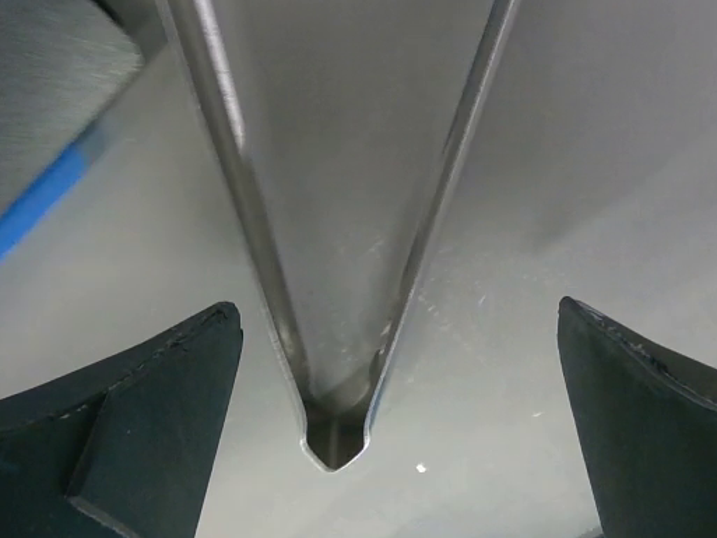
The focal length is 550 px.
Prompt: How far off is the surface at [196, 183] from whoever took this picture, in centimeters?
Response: Roughly 15.9 centimeters from the viewpoint.

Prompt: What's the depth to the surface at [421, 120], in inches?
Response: Somewhere near 5.7 inches.

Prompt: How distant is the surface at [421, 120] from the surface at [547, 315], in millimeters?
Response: Around 76 millimeters, point to point.

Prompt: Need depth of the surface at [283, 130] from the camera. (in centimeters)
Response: Approximately 14.9 centimeters.

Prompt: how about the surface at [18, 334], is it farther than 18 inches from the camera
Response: No

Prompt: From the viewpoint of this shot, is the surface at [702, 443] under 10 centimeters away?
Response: Yes

